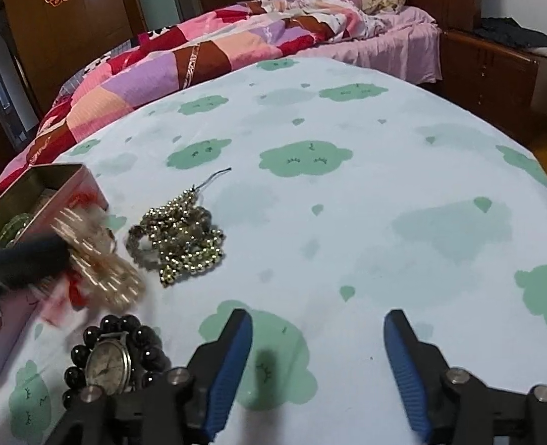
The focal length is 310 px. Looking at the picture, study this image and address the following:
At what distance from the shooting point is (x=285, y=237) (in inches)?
6.98

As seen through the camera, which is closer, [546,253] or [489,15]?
[546,253]

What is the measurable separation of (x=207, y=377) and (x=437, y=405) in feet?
0.206

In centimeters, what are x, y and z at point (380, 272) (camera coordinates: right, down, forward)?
(5.1, 2.4, 14.3)

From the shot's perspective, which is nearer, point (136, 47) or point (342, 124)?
point (342, 124)

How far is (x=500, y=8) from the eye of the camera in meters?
0.994

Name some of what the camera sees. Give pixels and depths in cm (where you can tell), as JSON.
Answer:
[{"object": "pink tin lid", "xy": [5, 332]}, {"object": "patchwork quilt", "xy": [201, 40], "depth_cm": 100.4}, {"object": "dark bead bracelet", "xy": [122, 357]}]

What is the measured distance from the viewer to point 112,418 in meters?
0.064

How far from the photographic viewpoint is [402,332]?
0.094 metres

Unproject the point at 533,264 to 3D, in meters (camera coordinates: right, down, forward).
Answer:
(0.127, 0.019, 0.112)

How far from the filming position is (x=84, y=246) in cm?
13.4

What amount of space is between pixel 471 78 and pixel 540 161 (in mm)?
507

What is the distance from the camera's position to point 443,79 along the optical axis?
4.119 ft

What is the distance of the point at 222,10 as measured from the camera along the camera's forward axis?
1.213 m

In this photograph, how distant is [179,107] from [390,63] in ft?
3.552

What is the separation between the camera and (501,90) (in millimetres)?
988

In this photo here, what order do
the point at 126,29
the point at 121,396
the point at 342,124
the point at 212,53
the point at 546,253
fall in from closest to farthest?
the point at 121,396 < the point at 546,253 < the point at 342,124 < the point at 212,53 < the point at 126,29

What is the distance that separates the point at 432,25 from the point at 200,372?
1.676 m
